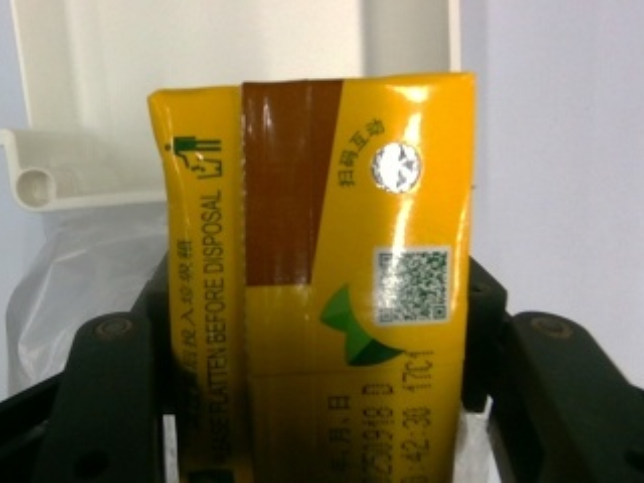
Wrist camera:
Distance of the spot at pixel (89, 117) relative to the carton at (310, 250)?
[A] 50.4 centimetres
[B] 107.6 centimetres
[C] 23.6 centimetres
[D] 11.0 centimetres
[C] 23.6 centimetres
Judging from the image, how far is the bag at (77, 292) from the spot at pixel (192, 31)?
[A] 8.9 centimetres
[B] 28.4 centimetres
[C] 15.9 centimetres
[C] 15.9 centimetres
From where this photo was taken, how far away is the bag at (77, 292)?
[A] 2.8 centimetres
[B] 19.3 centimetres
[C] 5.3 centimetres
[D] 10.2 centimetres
[B] 19.3 centimetres
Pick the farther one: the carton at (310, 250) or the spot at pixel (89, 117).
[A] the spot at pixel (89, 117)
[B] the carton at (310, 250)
[A] the spot at pixel (89, 117)
